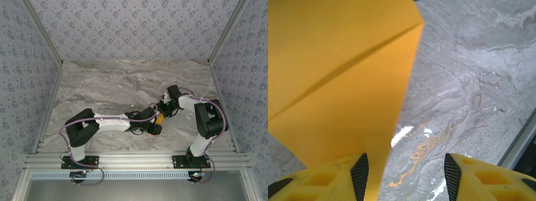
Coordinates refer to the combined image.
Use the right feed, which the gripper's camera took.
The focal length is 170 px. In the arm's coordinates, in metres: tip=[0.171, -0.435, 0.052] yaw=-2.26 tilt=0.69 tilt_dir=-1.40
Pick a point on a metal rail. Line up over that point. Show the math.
Metal rail: at (519, 143)
Spot straight below the gripper: (383, 148)
Gap right in the image ≈ 0.186 m
Gap up in the image ≈ -0.013 m (as if seen from straight overhead; perspective puts the point's pixel above the landing spot)
Image right, in the arm's axes = (cos(yaw), sin(yaw)) = (cos(-2.26), sin(-2.26)) = (-0.636, -0.772)
Image up, in the arm's axes = (-sin(yaw), cos(yaw)) = (0.772, -0.636)
Move = gap right × image right + gap up × image up = 0.186 × (-0.636, -0.772) + (-0.013) × (0.772, -0.636) = (-0.128, -0.135) m
Target = tip + move = (0.171, -0.435) + (-0.128, -0.135) = (0.043, -0.570) m
Distance to move = √((-0.128)² + (-0.135)²) = 0.186 m
Lined up already (within 0.02 m)? 0.186 ≥ 0.02, so no
